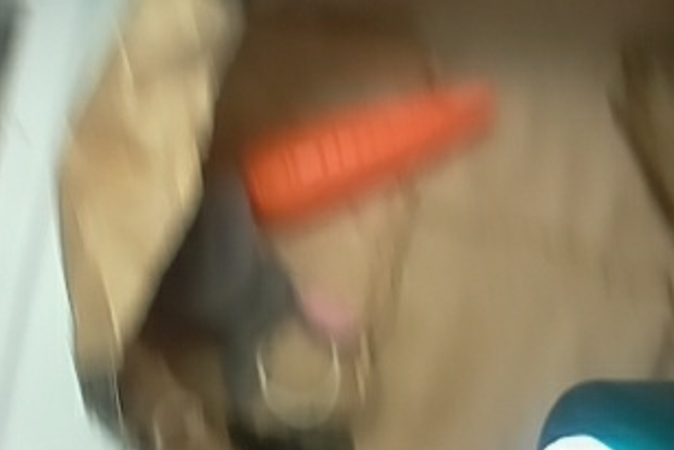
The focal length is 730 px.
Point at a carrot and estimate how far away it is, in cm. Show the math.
Position in the image: (367, 152)
Opposite edges: (355, 109), (386, 184)
Size in the image = √((386 - 355)² + (184 - 109)²) = 81 px
Actual size ≈ 3.3 cm
Distance from the camera = focal length · actual size / size in the image = 730 · 3.3 / 81 = 29.7 cm
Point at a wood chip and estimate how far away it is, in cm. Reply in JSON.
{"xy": [668, 132], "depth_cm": 27.5}
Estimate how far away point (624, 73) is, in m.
0.280
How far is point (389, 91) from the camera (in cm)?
29.3
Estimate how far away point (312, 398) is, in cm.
28.4
